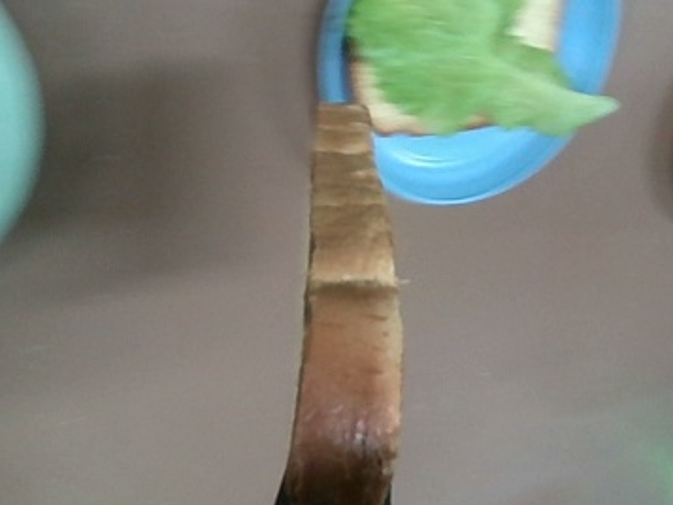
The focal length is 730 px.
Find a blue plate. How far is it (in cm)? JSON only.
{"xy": [589, 42], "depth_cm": 47.3}
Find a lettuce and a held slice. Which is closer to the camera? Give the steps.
Lettuce: pixel (453, 23), depth ~ 38.7 cm
Held slice: pixel (344, 326), depth ~ 13.5 cm
Depths: 13.5 < 38.7
Closer: held slice
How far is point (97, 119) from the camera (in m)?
0.370
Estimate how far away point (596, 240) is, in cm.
59.2
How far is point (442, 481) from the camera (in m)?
0.646
